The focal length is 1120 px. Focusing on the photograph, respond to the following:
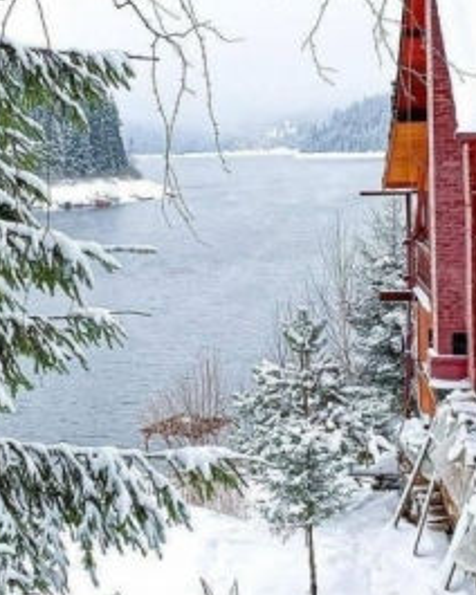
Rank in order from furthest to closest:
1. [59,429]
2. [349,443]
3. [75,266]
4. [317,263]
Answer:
[317,263], [59,429], [349,443], [75,266]

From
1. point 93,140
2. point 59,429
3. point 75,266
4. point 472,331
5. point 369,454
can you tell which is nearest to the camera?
point 75,266

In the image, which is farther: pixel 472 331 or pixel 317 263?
pixel 317 263

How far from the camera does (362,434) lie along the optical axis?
15.6m

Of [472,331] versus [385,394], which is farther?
[385,394]

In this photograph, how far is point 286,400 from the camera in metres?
14.5

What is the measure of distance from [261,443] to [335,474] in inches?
58.3

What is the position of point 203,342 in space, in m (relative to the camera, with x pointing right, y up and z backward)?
(-1.00, -1.25, -32.12)

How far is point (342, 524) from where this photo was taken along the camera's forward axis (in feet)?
51.2

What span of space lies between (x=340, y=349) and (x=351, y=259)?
494 cm

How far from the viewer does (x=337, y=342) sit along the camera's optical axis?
28.4 m

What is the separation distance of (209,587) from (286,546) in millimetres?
2030

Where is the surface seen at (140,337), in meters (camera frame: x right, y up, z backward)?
(-2.83, -1.15, -32.57)

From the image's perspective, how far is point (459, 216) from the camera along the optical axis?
39.9ft

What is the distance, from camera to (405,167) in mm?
15572

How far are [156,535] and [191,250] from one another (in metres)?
45.0

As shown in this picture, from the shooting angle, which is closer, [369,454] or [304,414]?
[304,414]

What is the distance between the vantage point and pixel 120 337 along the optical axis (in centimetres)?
395

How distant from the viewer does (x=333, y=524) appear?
15665mm

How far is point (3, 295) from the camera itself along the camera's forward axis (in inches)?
147

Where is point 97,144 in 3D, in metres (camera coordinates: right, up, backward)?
(-0.59, 0.64, -4.67)

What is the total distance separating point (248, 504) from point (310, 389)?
12.9 ft

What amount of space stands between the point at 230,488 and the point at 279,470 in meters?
9.46
